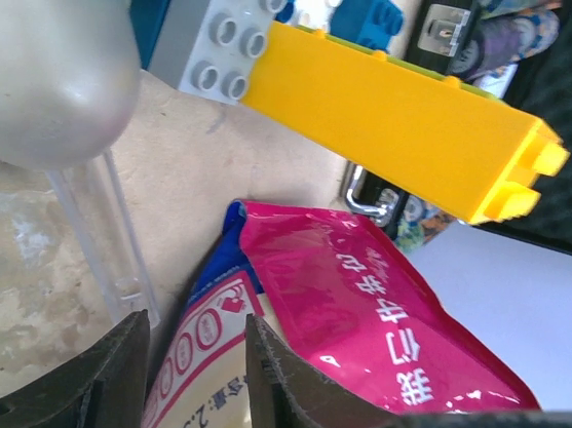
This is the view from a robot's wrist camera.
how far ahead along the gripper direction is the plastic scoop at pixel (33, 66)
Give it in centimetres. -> Around 2 cm forward.
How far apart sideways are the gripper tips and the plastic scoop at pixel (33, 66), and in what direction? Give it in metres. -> Probably 0.04 m left.
